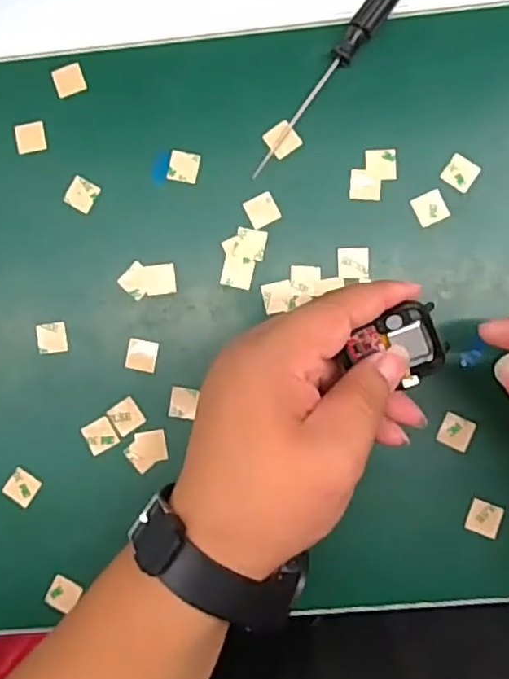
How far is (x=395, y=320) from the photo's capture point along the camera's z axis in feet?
0.94

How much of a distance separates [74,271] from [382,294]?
159 mm

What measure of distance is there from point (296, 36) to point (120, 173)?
11.6 centimetres

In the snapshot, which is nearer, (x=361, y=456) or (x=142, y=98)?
(x=361, y=456)

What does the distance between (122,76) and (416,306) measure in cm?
19.3

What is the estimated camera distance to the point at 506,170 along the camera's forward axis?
32.7cm

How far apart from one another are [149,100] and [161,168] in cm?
3.7

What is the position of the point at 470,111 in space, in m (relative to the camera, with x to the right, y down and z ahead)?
(0.111, -0.118, 0.326)

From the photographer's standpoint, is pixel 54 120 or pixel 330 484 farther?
pixel 54 120

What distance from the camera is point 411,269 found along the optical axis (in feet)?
1.08

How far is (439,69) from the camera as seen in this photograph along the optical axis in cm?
32.3

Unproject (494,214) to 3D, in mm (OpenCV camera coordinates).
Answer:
(122, -64, 327)

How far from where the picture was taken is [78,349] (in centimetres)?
33.1

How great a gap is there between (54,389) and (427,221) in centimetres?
21.2

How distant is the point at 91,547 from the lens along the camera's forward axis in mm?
336

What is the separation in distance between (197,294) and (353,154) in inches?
4.27

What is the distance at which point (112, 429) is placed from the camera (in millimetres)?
333

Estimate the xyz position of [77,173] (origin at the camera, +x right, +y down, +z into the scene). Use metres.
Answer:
(-0.093, -0.088, 0.329)

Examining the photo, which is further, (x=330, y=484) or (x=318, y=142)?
(x=318, y=142)

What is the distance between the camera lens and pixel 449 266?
328 millimetres

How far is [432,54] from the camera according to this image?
0.32 m
